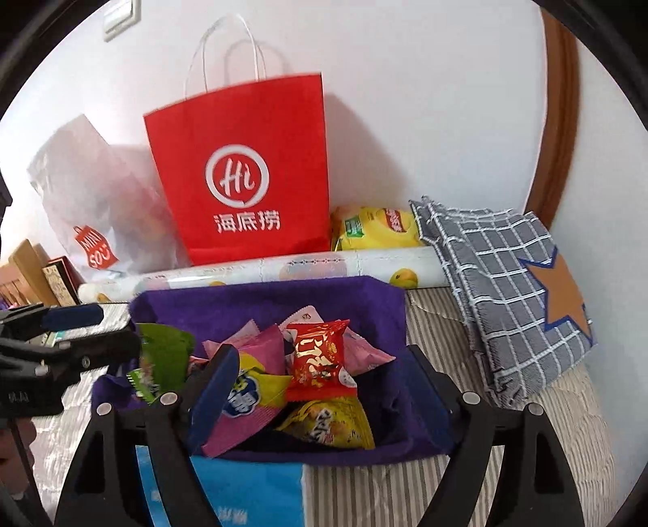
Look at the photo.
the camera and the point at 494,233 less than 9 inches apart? no
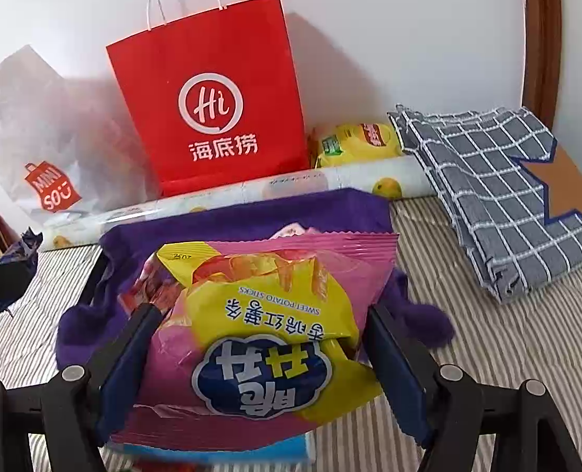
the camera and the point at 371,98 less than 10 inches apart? no
